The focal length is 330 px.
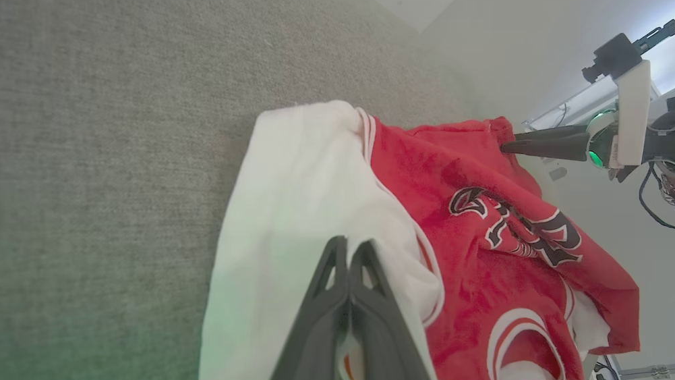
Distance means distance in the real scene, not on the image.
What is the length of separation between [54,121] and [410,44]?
28.6 cm

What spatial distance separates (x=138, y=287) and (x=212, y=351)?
2.9 cm

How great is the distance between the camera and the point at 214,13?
0.16 metres

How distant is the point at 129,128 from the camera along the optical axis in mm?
115

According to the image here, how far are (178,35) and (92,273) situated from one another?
0.339 feet

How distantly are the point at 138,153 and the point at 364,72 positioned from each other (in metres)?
0.16

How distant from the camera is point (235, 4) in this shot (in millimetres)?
178

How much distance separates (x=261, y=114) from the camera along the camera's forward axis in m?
0.15

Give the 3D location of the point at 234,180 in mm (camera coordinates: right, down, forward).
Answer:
(-40, -4, 132)

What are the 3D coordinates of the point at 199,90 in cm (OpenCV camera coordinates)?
(-5.7, -4.1, 13.9)

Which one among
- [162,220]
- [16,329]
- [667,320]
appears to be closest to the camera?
[16,329]

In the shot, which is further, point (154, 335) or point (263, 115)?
point (263, 115)

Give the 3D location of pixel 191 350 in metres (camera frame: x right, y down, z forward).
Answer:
(-0.045, 0.049, 0.102)

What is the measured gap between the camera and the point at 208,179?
0.411 feet

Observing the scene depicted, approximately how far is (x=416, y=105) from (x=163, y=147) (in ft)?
0.63

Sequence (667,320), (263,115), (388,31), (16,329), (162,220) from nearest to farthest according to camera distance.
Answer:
(16,329) → (162,220) → (263,115) → (388,31) → (667,320)

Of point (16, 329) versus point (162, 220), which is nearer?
point (16, 329)

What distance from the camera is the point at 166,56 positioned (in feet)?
0.45

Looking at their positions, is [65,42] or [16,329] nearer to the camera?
[16,329]

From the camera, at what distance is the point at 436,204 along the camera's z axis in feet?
0.68

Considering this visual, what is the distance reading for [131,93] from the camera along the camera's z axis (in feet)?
0.40

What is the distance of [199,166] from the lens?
0.12 metres
